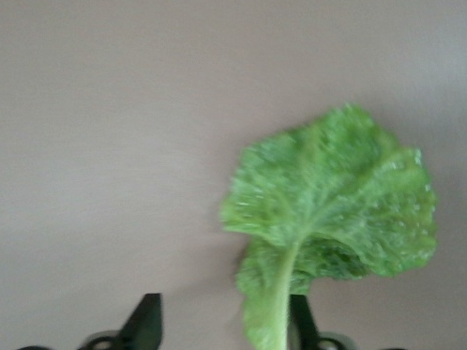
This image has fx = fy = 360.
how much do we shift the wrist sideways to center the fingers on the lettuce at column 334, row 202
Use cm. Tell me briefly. About 6.4 cm to the right, I think.
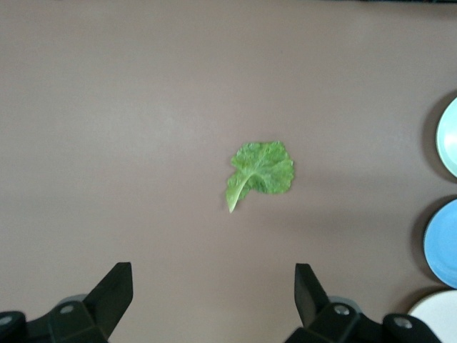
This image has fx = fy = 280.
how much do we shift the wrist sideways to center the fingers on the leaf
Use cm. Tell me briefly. About 7.9 cm to the right, I think.
